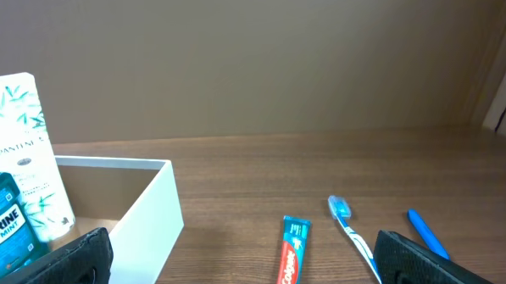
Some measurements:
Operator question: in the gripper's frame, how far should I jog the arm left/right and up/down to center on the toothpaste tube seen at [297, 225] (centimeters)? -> It's 5.8cm to the right and 17.0cm down in the gripper's frame.
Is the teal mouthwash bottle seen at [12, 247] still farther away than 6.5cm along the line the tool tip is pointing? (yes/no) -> yes
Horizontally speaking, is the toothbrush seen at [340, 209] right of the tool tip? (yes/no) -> yes
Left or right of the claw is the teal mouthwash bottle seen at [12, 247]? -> Left, as far as I can tell.
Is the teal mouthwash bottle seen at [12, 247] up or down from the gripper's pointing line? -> Move down.
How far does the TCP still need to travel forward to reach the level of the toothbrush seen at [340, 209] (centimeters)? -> 22.9cm or so.
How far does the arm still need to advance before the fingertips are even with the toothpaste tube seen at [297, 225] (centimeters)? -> Estimated 20.1cm.
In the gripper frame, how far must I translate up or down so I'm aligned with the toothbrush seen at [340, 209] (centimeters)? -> The up/down offset of the toothbrush seen at [340, 209] from the tool axis, in the end effector's frame, is 16.8cm down.
